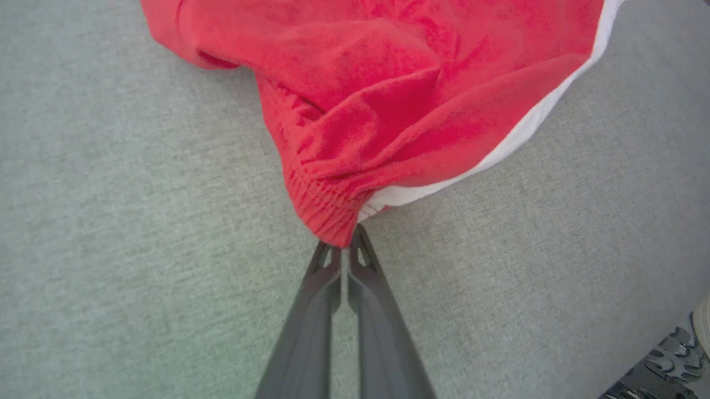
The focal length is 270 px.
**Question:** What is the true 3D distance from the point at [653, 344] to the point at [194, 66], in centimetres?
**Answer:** 29.4 centimetres

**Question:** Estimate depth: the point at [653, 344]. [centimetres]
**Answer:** 14.6 centimetres

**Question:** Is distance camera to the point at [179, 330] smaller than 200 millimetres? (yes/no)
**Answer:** yes

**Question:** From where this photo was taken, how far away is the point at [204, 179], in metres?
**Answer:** 0.117 metres

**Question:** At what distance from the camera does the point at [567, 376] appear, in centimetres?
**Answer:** 13.0 centimetres

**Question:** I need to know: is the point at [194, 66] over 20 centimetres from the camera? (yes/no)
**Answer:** no

